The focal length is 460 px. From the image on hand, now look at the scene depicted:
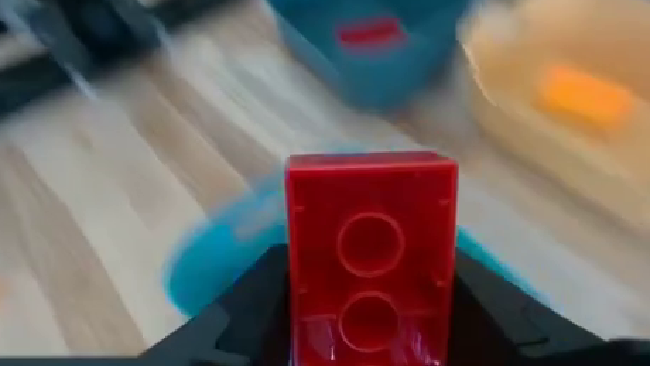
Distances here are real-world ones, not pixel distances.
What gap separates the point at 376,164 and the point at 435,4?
1.369 feet

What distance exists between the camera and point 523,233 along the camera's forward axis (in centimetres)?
33.4

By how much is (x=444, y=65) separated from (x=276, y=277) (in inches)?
13.66

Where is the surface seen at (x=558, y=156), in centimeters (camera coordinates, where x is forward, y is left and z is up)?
(33.1, -16.5, 1.9)

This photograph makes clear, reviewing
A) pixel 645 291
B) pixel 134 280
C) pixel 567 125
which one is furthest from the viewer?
pixel 567 125

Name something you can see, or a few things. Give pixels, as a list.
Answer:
- lighter teal tray (202,263)

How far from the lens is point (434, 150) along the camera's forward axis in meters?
0.394

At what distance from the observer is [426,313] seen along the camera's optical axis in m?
0.085

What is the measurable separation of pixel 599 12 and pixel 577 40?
0.027 metres

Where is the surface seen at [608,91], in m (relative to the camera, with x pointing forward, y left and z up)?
(0.390, -0.235, 0.076)

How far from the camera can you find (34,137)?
0.467 metres

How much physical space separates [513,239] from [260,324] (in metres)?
0.301

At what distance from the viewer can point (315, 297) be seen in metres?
0.085

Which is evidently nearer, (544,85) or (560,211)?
(560,211)

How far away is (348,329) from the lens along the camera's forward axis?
86mm

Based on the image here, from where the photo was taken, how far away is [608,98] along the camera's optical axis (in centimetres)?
38.6

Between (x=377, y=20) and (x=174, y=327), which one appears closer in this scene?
(x=174, y=327)

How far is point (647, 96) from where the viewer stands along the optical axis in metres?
0.392
